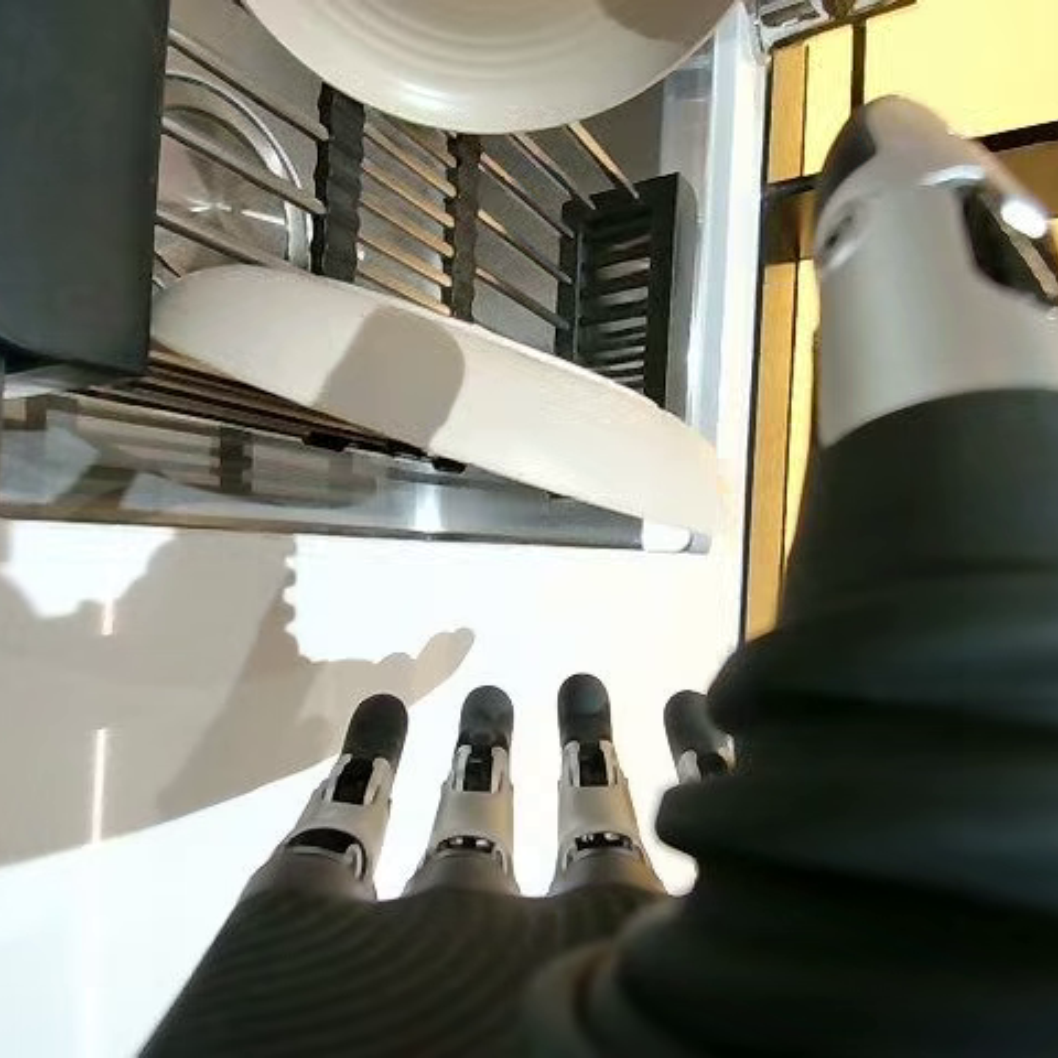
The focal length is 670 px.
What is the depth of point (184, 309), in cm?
14.8
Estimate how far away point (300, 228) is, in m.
0.284
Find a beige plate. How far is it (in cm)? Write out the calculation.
Pixel: (395, 369)
Endpoints: (423, 447), (469, 325)
Span in the image = √((469 - 423)² + (447 - 325)²) = 130 px
Physical span ≈ 2.8 cm
Distance from the camera = focal length · physical span / span in the image = 670 · 2.8 / 130 = 14.4 cm
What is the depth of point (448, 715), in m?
0.229
